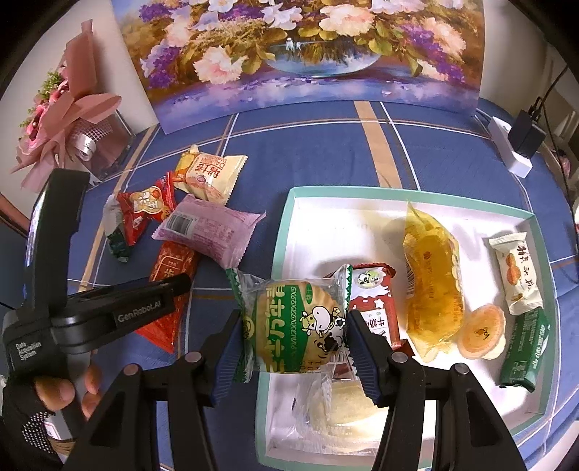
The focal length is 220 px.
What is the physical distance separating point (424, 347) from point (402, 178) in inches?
6.95

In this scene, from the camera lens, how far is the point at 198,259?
21.3 cm

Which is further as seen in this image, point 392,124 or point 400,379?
point 392,124

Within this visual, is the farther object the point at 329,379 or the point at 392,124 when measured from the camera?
the point at 392,124

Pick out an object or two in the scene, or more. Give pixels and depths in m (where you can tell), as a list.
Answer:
- green bar [525, 351]
- flower painting [308, 51]
- pink bouquet [69, 120]
- red milk packet [376, 308]: 0.144 m
- green-and-white cow-print cake packet [295, 326]: 0.099 m
- small orange cup [483, 332]

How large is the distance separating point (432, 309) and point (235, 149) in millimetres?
294

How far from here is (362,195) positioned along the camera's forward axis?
189mm

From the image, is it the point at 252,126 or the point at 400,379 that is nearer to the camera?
the point at 400,379

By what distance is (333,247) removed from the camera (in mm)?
195

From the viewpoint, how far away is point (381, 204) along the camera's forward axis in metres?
0.194

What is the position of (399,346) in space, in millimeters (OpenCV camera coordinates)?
(74, 64, 132)

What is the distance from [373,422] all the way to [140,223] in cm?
28.8

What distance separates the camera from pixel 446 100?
0.242 metres

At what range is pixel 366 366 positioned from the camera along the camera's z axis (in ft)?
0.253

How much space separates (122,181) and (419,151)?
0.496 metres

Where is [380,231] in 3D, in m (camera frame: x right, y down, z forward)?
(0.081, -0.021, 0.193)

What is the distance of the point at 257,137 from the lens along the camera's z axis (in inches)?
10.95

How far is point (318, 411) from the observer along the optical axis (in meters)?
0.115
